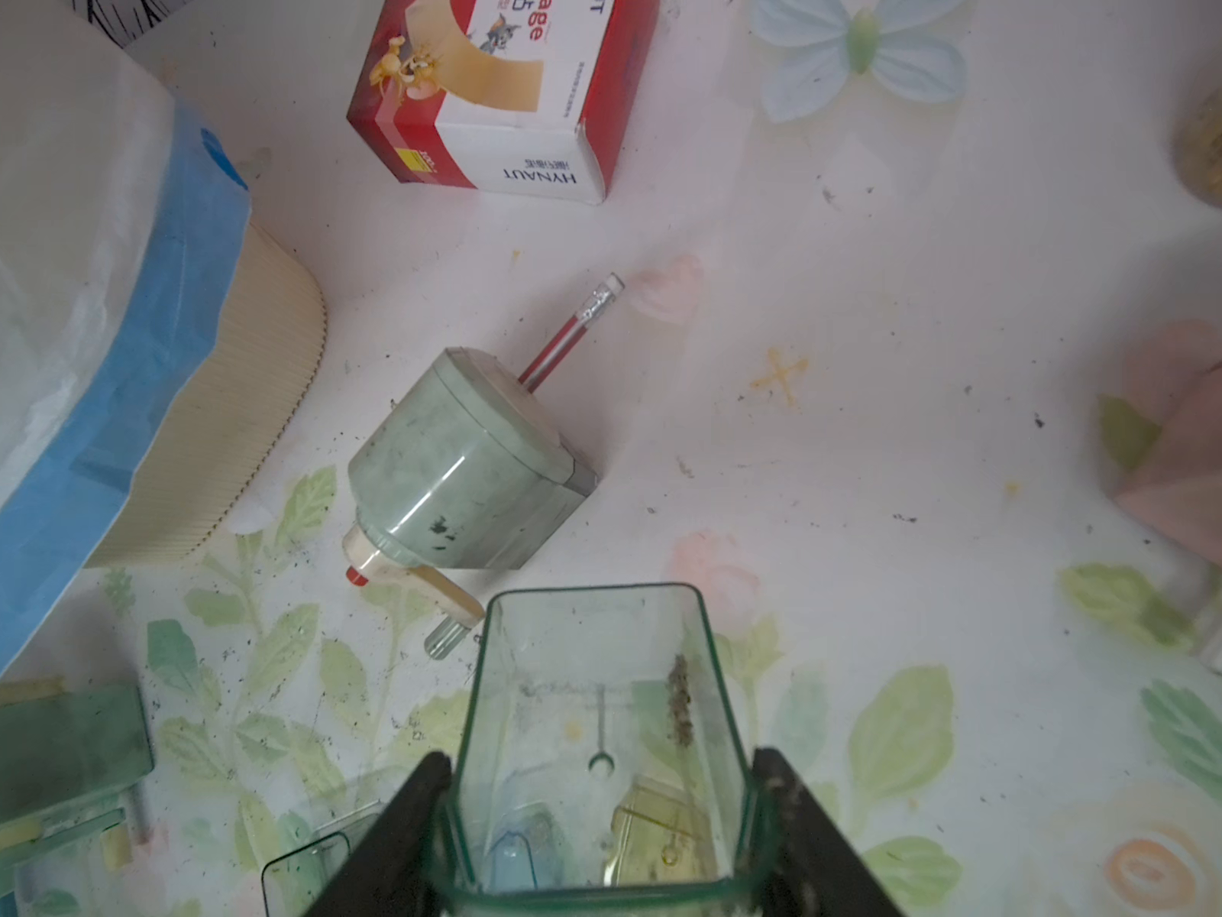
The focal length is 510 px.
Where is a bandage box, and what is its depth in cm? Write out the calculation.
Position in the image: (493, 93)
Endpoints: (362, 72), (631, 102)
Span in the image = √((631 − 362)² + (102 − 72)²) = 271 px
Real span ≈ 13.8 cm
Depth = focal length × real span / span in the image = 510 × 13.8 / 271 = 26.0 cm
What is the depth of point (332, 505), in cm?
28.2
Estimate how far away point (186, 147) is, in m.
0.18
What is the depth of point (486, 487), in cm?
17.2
